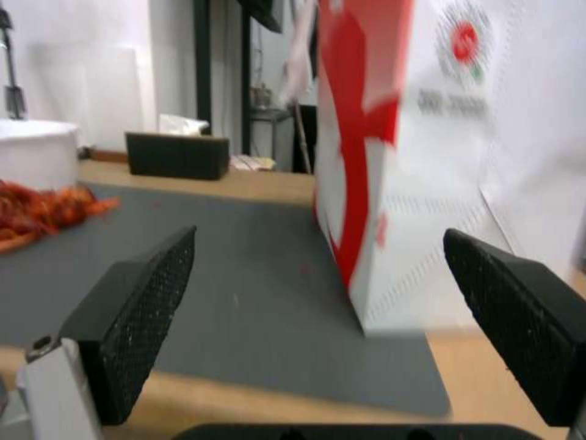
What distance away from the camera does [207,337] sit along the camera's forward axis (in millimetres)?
259

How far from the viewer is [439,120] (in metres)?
0.235

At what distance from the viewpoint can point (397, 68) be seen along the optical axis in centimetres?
22.3

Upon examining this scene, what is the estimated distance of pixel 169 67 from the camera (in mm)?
898

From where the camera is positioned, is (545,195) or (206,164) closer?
(545,195)

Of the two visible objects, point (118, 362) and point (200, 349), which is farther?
point (200, 349)

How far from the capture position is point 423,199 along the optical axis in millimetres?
249

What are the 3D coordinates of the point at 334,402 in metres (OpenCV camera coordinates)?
(0.029, 0.095, 0.209)

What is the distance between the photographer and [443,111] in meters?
0.234

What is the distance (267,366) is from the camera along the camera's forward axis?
0.235m

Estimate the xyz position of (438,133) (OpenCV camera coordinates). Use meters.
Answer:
(0.117, -0.054, 0.238)

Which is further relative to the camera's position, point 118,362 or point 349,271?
point 349,271

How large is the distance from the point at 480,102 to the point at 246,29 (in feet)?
4.289

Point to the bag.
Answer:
(428,184)

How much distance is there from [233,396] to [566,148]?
31.5 cm

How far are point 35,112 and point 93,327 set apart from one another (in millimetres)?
1133

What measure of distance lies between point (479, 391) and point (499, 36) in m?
0.206

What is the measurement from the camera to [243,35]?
134.1cm
